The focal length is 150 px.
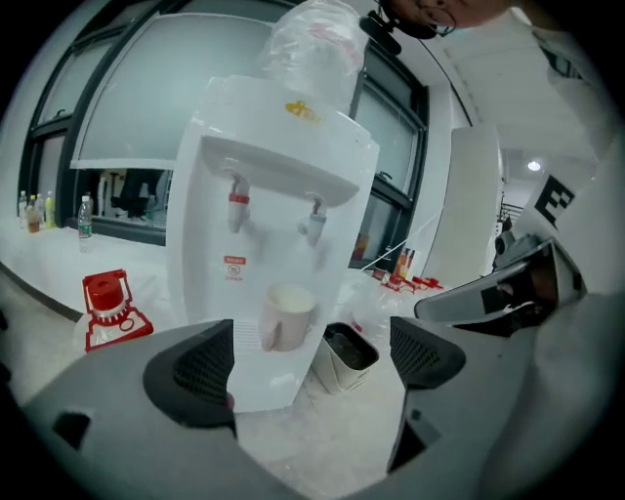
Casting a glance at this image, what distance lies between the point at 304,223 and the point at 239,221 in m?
0.106

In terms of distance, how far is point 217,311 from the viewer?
0.713ft

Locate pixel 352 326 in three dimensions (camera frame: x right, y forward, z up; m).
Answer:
(0.192, 0.651, -0.370)

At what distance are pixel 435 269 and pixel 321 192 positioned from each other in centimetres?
118.2

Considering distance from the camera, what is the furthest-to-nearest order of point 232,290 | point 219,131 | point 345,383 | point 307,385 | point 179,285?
point 307,385
point 345,383
point 232,290
point 179,285
point 219,131

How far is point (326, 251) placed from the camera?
268mm

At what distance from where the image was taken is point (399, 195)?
3.449ft

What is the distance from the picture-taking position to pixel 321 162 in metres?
0.188

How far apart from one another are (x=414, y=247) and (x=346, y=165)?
116.8 centimetres

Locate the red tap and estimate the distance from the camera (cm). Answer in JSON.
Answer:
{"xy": [237, 207], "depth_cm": 15.3}

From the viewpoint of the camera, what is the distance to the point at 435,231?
0.944m

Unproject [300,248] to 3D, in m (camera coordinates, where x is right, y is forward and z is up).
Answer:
(-0.020, 0.249, 0.002)

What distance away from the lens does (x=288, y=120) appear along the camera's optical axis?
15.2 cm

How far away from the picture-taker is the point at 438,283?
0.885 meters

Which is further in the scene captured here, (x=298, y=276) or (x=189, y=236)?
(x=298, y=276)

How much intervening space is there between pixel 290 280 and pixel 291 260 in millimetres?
39

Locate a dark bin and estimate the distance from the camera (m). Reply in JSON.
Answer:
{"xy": [349, 353], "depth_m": 0.567}

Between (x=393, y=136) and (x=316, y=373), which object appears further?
(x=393, y=136)

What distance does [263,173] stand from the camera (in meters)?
0.189
